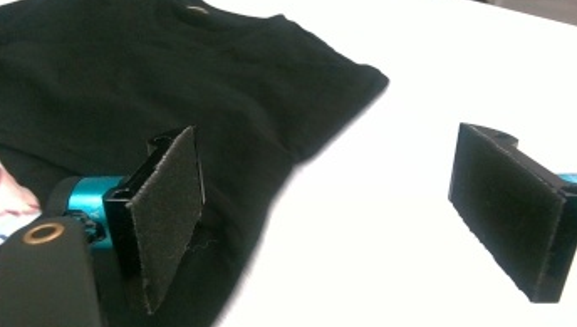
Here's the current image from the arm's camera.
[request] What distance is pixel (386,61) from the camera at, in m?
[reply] 0.277 metres.
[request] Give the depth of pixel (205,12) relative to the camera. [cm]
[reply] 30.8 centimetres.
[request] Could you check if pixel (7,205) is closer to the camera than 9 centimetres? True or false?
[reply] False.
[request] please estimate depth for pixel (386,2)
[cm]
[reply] 34.4 centimetres.
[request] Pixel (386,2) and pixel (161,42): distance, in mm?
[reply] 212 millimetres.
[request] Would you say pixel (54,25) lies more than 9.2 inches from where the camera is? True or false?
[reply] True.
